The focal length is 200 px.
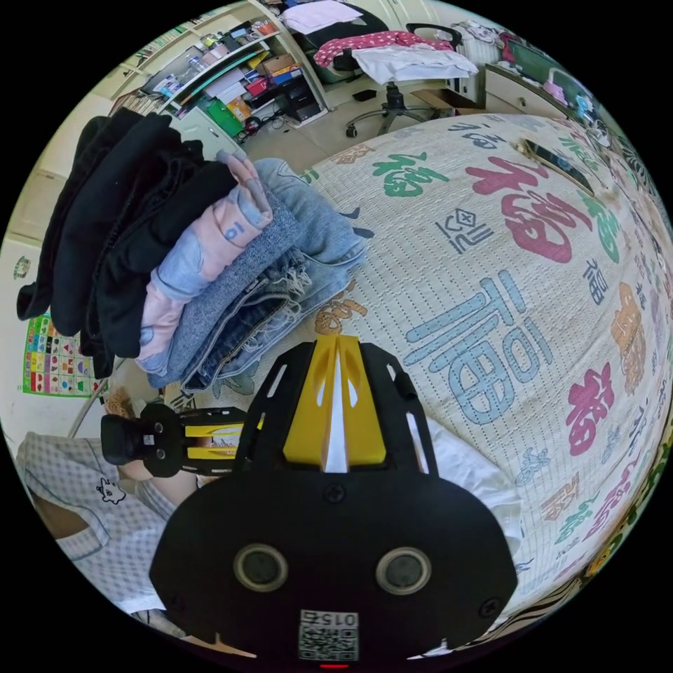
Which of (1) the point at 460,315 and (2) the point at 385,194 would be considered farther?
(2) the point at 385,194

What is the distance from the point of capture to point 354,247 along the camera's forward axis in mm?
174

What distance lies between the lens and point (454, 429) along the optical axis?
164 mm

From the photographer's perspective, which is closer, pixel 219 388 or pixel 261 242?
pixel 261 242

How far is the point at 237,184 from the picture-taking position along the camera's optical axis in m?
0.084

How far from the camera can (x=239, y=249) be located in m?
0.106

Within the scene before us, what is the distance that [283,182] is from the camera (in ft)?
0.551

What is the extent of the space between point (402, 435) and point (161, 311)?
0.174m

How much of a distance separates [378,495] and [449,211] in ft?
0.877

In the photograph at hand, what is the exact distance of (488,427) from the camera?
152mm

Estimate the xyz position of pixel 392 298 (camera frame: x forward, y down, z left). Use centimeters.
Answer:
(19.2, -4.4, -5.6)

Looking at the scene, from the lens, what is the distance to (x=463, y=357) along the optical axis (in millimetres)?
168

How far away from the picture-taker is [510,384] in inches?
5.87

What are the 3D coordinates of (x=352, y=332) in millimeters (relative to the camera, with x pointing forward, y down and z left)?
(201, -10, -16)

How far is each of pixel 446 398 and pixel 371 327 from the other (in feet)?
0.343

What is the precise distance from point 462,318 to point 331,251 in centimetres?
14.1

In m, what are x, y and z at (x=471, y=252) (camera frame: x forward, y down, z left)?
(0.169, -0.096, -0.144)

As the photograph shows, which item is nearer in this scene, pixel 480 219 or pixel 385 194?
pixel 480 219

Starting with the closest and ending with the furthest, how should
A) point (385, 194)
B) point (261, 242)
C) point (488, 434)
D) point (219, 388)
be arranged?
point (261, 242)
point (488, 434)
point (385, 194)
point (219, 388)

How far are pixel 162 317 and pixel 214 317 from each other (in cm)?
4.7

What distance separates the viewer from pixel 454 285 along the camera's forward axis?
174 mm

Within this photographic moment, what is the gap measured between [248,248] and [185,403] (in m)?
0.317

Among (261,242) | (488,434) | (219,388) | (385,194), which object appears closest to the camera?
(261,242)
